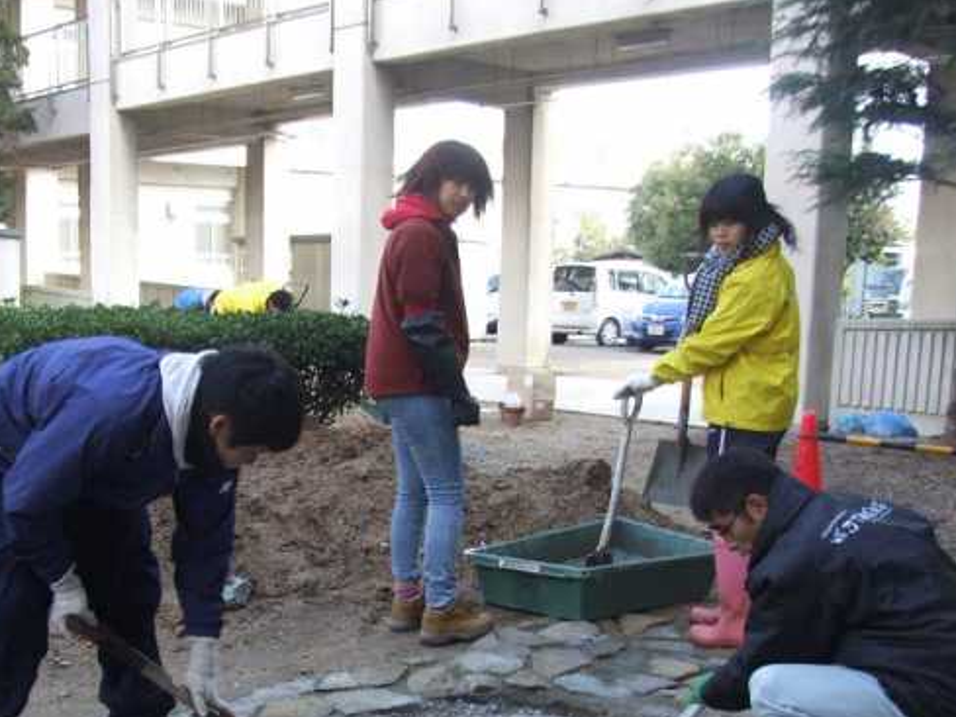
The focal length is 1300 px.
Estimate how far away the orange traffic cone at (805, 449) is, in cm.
541.0
